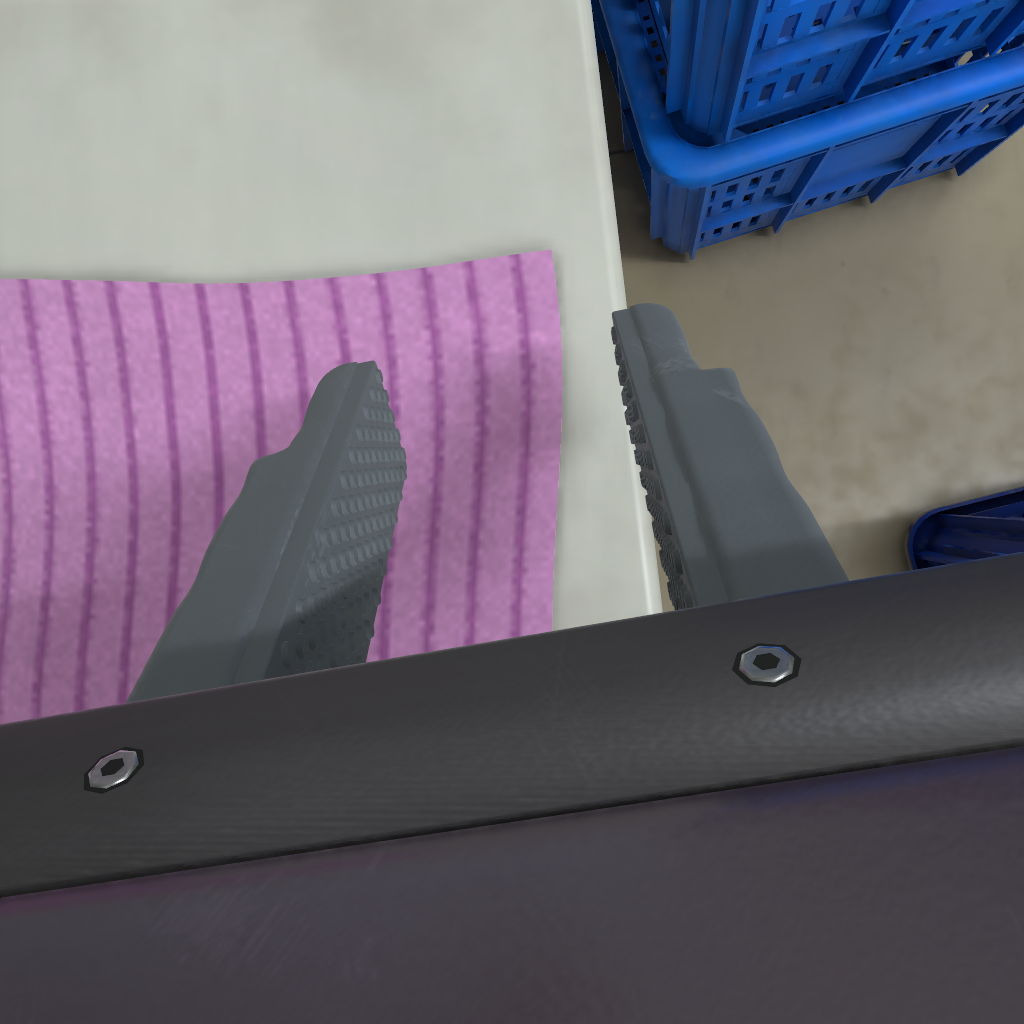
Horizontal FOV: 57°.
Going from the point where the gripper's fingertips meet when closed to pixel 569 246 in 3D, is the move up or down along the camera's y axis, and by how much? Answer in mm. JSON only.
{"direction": "up", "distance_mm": 40}

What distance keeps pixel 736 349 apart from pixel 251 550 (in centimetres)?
82.9

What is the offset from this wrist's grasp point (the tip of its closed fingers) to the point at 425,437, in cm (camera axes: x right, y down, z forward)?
(-1.9, 0.5, 4.2)

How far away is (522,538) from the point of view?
22.3 cm

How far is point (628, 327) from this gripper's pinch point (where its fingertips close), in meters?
0.030

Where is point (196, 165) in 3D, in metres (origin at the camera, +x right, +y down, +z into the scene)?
(-0.078, -0.086, 0.235)

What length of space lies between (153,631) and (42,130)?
0.129 metres

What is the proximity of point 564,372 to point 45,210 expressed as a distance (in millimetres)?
138

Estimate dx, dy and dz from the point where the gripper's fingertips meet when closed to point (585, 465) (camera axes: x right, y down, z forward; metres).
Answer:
(0.019, 0.012, 0.039)

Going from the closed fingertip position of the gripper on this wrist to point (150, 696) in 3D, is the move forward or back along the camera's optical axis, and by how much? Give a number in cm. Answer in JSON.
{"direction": "back", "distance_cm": 8.5}

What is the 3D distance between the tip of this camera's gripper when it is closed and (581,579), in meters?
0.058

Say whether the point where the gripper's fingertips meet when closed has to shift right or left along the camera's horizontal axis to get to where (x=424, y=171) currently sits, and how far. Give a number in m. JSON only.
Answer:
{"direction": "left", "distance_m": 0.020}

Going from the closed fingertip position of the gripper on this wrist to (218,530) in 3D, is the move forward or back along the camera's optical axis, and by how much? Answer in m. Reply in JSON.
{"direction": "back", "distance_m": 0.054}

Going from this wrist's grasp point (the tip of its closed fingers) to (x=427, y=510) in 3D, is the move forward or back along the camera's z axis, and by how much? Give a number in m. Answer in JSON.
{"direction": "forward", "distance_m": 0.042}

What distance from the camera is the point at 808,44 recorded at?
51.2 cm

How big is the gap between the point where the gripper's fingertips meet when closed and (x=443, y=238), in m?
0.063

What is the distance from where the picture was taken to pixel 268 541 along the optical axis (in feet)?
0.405

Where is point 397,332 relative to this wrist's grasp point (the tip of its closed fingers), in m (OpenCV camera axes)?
(-0.026, -0.020, 0.043)

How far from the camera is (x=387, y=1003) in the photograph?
2.00 inches

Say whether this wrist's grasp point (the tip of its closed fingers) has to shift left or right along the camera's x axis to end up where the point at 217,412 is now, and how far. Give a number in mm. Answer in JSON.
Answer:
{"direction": "left", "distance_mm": 70}
